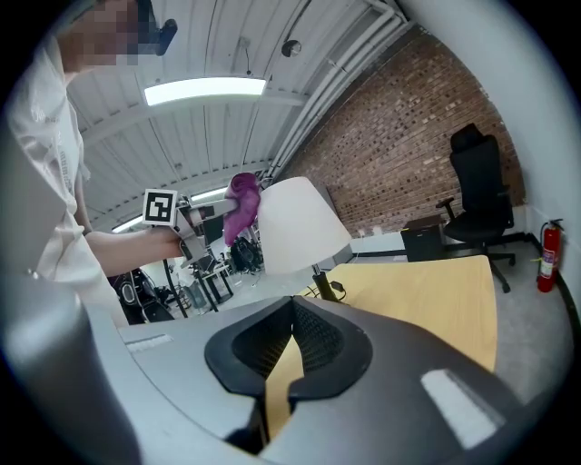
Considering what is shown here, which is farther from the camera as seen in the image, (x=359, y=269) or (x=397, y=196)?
(x=397, y=196)

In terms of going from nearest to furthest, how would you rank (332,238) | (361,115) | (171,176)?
(332,238) → (361,115) → (171,176)

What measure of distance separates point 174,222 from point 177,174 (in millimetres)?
3090

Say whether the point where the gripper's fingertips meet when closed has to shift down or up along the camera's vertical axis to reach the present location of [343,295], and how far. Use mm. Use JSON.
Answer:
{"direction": "down", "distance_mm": 165}

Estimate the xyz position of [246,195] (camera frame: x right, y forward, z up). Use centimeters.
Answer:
(-10.1, 28.1, 7.0)

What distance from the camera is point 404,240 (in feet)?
4.127

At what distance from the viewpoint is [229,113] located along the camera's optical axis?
155.4cm

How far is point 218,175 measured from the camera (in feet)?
9.158

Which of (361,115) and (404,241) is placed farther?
(361,115)

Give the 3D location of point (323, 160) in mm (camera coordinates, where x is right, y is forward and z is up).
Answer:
(545, 2304, 1228)

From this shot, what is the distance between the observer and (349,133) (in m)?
1.703

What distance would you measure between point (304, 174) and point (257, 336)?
306.5 centimetres

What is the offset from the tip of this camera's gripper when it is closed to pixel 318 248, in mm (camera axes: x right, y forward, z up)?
(47, 113, 20)

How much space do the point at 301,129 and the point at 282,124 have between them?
49.3 centimetres

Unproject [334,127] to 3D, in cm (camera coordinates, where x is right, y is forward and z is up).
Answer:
(65.4, 185.5, 160.6)

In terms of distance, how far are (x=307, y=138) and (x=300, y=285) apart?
2.789 meters

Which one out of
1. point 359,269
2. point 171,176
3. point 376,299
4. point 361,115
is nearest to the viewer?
point 376,299

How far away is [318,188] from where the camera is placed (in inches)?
92.90

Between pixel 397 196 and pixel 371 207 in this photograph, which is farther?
pixel 371 207

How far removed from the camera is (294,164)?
3.021 metres

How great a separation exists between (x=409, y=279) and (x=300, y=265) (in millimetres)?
343

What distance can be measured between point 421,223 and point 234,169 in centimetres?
358.6

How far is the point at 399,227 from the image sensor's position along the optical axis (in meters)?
1.623

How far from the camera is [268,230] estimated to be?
0.261m

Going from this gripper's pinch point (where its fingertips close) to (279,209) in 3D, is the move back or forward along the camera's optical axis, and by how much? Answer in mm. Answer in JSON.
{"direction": "forward", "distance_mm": 141}

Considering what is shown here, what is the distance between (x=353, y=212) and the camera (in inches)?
86.66

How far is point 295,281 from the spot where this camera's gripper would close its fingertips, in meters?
2.715
